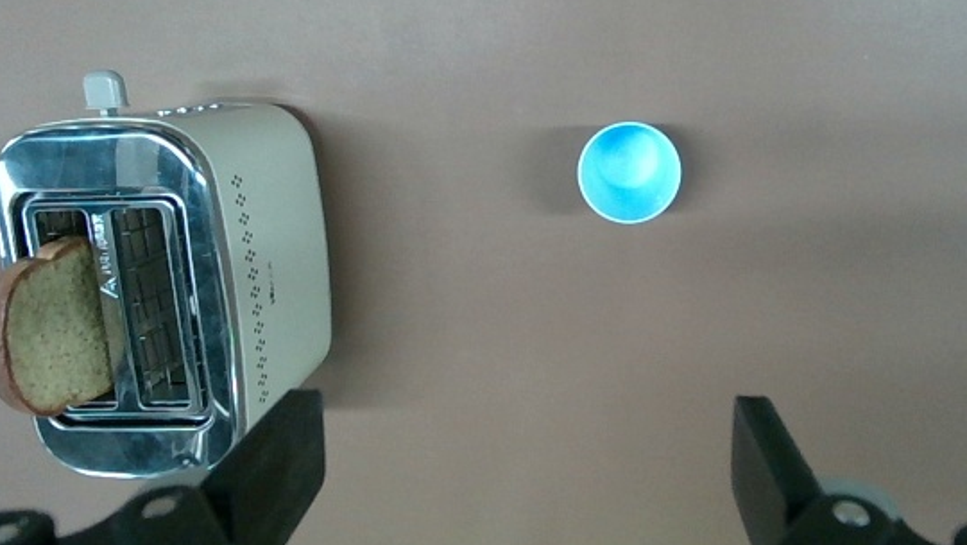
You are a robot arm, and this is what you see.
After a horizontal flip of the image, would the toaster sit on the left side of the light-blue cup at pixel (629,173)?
No.
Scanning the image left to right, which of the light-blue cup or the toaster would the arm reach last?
The light-blue cup.
